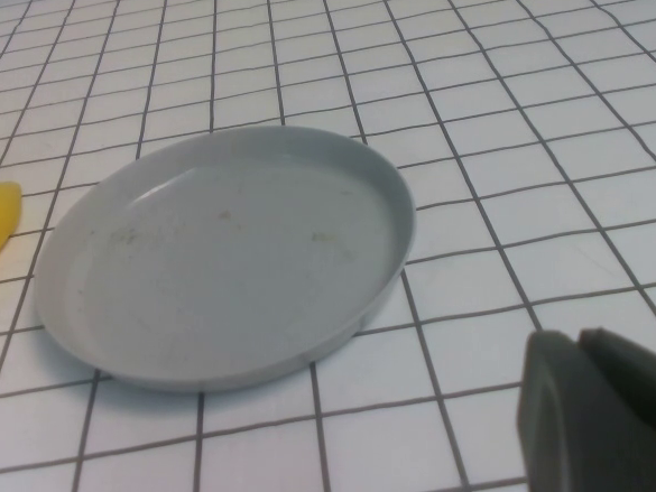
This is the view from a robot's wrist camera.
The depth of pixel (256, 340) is 12 inches.
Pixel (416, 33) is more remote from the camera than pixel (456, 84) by 3 inches.
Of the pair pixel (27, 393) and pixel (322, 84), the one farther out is pixel (322, 84).
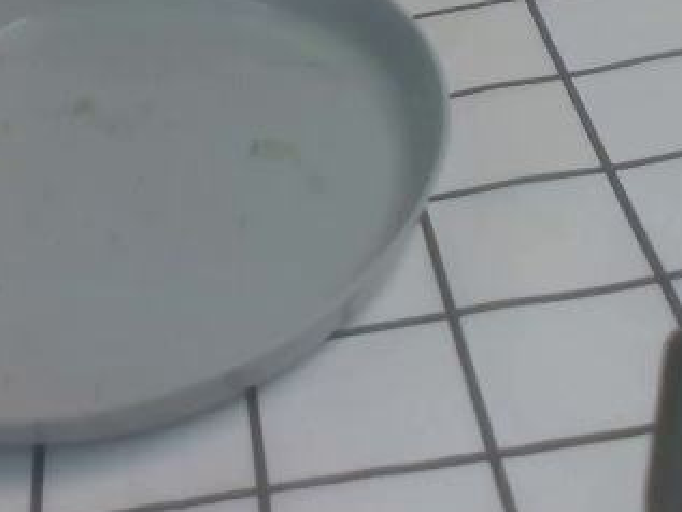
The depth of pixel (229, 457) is 11 inches.
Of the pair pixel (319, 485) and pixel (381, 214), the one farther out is pixel (381, 214).
